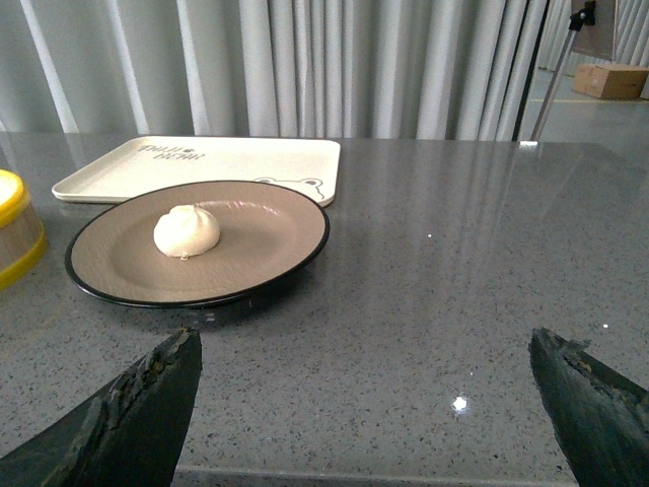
**Question:** In order to align with the beige black-rimmed plate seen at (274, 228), should the arm translate left or right? Answer in a sentence.
**Answer:** To line up with the beige black-rimmed plate, the gripper must shift left.

**Question:** How far forward until the jaws are level with the beige black-rimmed plate in metres? A rough figure will do. Answer in a sentence.
**Answer:** Projected onto the approach axis, the distance from the fingertips to the beige black-rimmed plate comes to 0.29 m.

